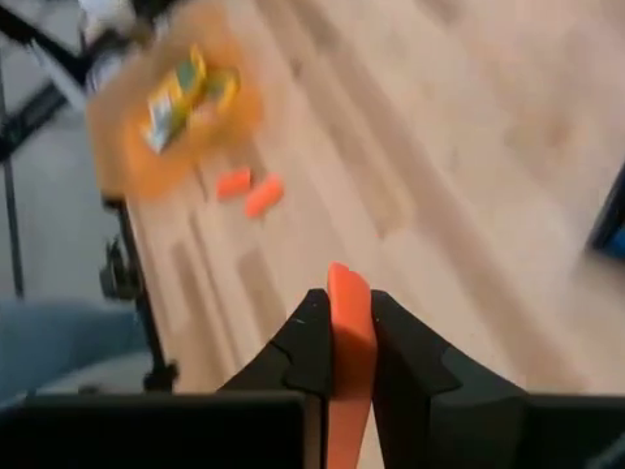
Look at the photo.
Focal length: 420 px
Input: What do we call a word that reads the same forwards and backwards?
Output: A word that reads the same both ways is called a palindrome.
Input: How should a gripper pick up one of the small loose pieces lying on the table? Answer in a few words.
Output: Grip it gently across its narrow sides
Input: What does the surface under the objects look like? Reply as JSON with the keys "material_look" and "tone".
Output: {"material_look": "wood", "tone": "light"}
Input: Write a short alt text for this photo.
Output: Blurry wrist-camera view of a wooden table
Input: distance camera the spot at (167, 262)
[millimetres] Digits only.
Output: 576
